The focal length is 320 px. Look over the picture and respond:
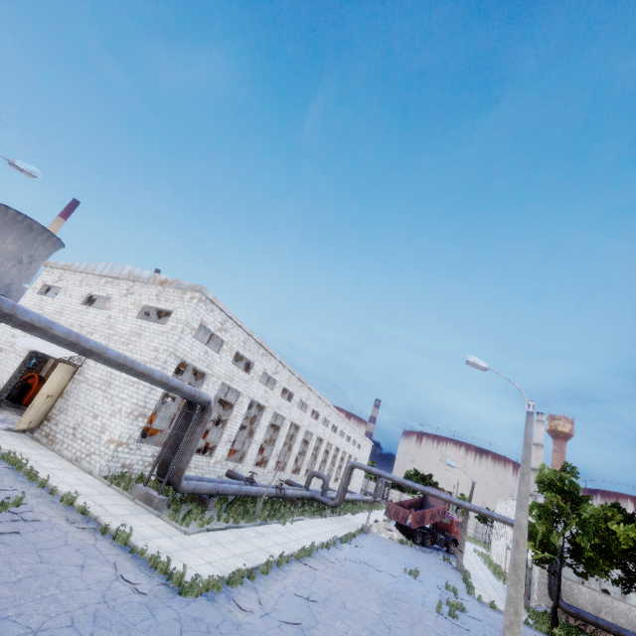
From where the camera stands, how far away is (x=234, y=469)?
86.3 ft

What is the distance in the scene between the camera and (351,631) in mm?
10203

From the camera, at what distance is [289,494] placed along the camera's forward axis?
26.2 meters

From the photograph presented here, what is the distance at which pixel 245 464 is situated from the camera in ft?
91.1

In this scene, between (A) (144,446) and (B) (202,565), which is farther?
(A) (144,446)

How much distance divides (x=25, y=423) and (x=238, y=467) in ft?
49.1

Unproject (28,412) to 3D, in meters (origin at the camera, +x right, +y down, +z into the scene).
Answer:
(-15.64, 5.12, 17.17)

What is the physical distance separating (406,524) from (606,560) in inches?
683

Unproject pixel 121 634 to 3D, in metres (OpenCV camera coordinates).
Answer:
(-4.03, 6.49, 6.52)

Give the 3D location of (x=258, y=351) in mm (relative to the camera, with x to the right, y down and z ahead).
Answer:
(-4988, 2809, 26828)

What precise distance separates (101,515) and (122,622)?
6.13m

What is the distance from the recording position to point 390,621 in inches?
475

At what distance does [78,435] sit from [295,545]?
13.4 metres

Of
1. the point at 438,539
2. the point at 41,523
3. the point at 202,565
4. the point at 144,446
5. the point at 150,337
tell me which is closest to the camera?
the point at 41,523

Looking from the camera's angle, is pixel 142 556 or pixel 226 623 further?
pixel 142 556

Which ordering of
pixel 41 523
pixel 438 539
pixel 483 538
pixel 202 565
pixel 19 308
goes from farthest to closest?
1. pixel 483 538
2. pixel 438 539
3. pixel 202 565
4. pixel 41 523
5. pixel 19 308

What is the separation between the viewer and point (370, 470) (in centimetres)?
3056

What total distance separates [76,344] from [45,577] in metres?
6.00

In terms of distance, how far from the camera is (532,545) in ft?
71.4

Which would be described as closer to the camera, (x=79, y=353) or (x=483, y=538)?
(x=79, y=353)

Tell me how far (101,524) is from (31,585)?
4.33 metres

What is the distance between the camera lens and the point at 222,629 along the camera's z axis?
788 centimetres

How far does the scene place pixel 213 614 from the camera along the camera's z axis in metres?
8.34
